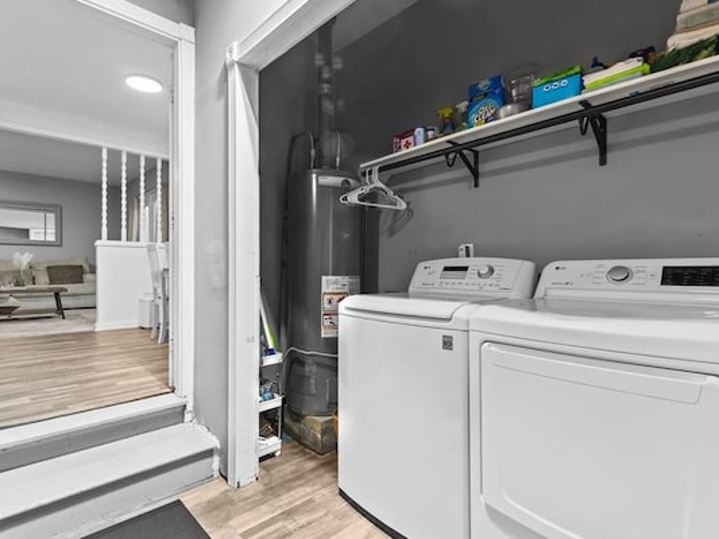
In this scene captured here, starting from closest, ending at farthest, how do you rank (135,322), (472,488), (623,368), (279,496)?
(623,368) < (472,488) < (279,496) < (135,322)

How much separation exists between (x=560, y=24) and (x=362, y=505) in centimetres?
214

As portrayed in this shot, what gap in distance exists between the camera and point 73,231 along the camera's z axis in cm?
756

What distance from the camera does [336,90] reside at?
264cm

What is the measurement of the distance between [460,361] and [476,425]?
0.60 feet

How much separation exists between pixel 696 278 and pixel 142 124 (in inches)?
209

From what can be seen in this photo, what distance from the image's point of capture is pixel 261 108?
7.49 ft

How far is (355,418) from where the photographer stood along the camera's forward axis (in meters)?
1.47

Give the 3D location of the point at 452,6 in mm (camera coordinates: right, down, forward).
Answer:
(500, -1425, 2103)

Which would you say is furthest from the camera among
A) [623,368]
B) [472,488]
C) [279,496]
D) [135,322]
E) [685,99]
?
[135,322]

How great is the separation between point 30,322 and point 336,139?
5508mm

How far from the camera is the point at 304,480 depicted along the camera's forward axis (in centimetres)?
170

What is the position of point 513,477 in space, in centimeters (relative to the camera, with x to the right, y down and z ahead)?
(41, 56, 102)

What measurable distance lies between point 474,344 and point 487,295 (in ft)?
1.74

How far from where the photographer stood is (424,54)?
2226 millimetres

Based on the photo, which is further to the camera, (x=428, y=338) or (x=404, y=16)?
(x=404, y=16)

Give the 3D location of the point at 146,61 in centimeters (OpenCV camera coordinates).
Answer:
(-176, -171, 309)

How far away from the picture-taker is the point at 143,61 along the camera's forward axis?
10.1 feet

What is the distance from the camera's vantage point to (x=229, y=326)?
5.51 ft

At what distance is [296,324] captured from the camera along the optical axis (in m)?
2.10

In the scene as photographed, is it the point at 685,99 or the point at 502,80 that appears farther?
the point at 502,80

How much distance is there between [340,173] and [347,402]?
4.00 feet
